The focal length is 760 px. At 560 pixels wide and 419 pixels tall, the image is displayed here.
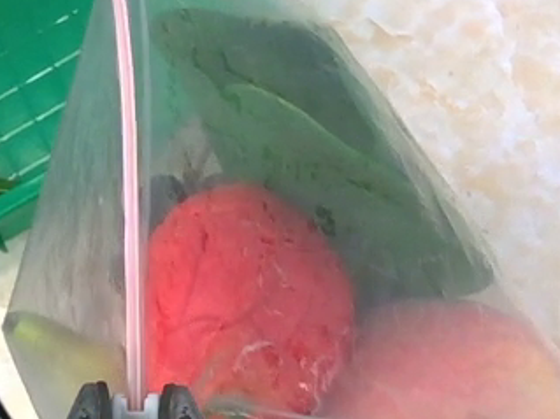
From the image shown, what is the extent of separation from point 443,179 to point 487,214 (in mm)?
29

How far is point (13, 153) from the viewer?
459mm

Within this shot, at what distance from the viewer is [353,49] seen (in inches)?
18.09

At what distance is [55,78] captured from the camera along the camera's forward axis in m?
0.473

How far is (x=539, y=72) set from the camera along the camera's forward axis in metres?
0.444

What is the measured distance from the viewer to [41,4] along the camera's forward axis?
1.610 feet

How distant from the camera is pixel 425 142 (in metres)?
0.438

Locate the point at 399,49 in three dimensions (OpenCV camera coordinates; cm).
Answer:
(6.5, -8.9, 45.7)

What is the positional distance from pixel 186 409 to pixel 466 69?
36.3 cm

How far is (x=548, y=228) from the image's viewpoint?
41.7 centimetres

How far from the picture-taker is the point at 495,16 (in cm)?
45.7

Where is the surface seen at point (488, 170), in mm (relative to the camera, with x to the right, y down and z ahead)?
(109, -19, 430)
